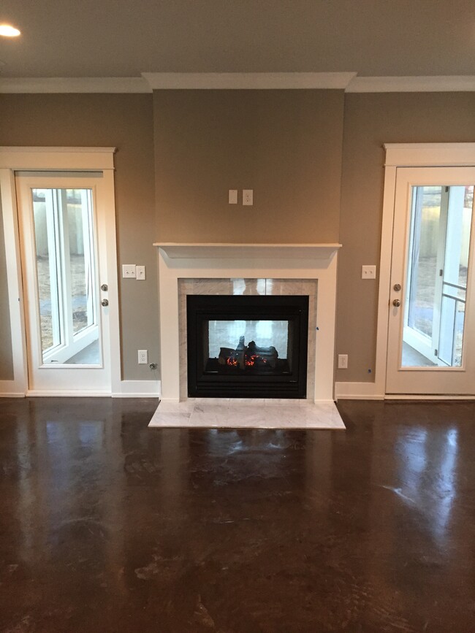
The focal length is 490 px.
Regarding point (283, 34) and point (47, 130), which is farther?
point (47, 130)

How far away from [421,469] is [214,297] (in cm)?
201

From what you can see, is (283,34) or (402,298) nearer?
(283,34)

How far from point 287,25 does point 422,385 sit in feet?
10.0

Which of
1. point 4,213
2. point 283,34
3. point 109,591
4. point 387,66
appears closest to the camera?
point 109,591

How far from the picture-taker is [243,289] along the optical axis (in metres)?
4.04

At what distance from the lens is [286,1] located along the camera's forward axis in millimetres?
2465

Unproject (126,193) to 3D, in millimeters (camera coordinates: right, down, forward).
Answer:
(-916, -1022, 4082)

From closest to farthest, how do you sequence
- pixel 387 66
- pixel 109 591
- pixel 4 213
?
pixel 109 591, pixel 387 66, pixel 4 213

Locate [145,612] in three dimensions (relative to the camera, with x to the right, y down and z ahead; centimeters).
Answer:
(-37, 118, 196)

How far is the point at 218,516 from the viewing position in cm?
260

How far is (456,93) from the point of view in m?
3.91

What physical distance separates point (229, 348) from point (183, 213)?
1207mm

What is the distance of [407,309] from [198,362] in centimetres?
185

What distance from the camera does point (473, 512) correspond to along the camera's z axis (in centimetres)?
264

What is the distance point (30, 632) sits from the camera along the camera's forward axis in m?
1.86

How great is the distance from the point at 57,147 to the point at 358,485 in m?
3.41

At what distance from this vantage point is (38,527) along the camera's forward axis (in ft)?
8.20

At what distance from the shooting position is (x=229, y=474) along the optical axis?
3.04 metres

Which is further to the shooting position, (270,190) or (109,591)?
(270,190)

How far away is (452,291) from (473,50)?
186 cm

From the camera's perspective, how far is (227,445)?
3426 mm

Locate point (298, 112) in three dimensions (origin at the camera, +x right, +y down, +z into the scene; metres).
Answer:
(0.47, -1.56, 3.76)
